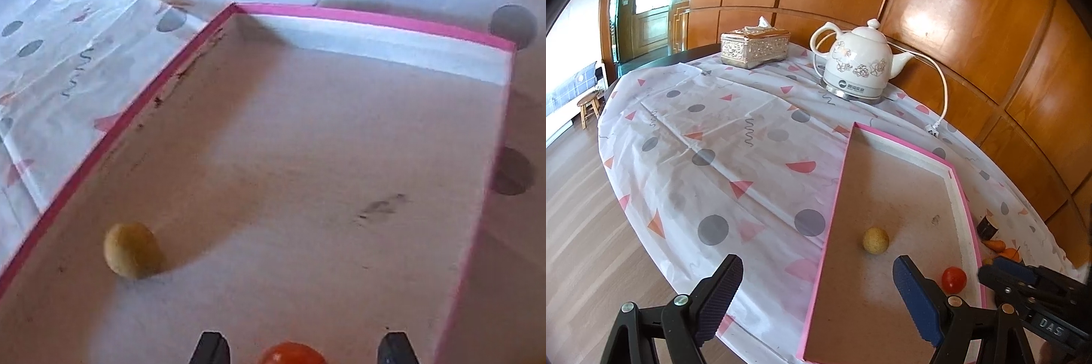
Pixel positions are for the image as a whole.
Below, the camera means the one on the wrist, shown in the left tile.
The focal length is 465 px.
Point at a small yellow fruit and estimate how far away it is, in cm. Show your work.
Pixel: (132, 249)
Opposite edges: (118, 224), (144, 279)
Size in the image = √((144 − 118)² + (279 − 224)²) = 61 px
Real size ≈ 2.7 cm
Depth = focal length × real size ÷ size in the image = 465 × 2.7 ÷ 61 = 20.6 cm
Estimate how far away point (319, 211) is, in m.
0.216
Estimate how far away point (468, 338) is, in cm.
17.5
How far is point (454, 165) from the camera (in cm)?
21.8
